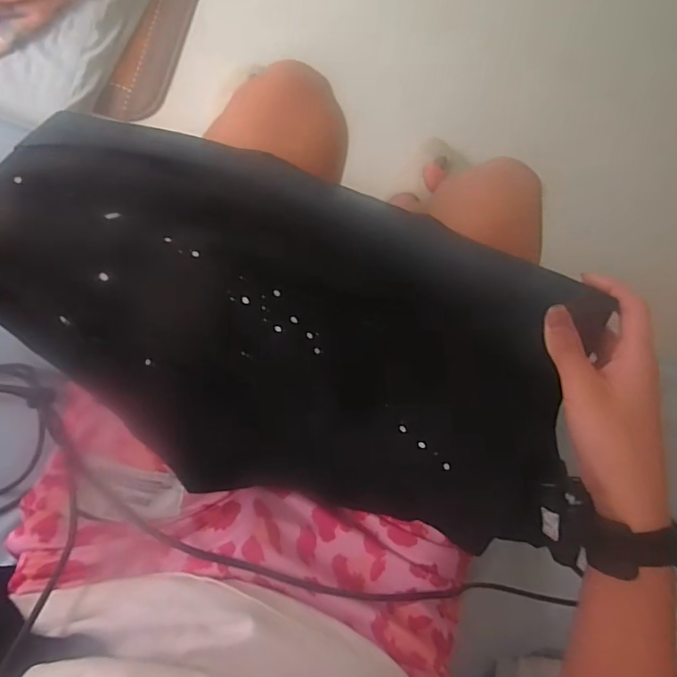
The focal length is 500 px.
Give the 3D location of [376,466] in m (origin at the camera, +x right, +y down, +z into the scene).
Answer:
(0.026, 0.088, 0.364)

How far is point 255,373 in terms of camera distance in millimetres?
344

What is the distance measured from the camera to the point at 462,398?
0.362 m

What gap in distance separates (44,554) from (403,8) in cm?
99.8

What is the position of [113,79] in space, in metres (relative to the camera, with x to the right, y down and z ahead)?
(-0.390, -0.450, 0.822)

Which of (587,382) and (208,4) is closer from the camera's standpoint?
(587,382)

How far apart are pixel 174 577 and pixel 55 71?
32.18 inches

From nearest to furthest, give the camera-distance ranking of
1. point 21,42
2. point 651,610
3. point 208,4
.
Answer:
1. point 651,610
2. point 21,42
3. point 208,4

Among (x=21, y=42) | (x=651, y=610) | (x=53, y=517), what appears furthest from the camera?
(x=21, y=42)

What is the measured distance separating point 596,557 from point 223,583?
248mm

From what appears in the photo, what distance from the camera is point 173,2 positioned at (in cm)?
82.9

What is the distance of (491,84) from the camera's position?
0.914 meters

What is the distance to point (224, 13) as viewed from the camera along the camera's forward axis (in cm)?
86.5

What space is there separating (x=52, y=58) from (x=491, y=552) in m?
0.953

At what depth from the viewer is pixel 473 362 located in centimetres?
36.3

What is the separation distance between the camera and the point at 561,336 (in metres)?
0.354

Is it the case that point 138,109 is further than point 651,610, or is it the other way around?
point 138,109

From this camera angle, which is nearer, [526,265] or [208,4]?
[526,265]

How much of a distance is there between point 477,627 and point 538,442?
33.6 centimetres

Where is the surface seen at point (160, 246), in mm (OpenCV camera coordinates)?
(-113, -59, 313)

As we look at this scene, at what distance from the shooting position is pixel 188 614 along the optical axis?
1.119 feet

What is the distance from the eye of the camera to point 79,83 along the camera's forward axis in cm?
79.6

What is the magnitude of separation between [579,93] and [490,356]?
1048 mm
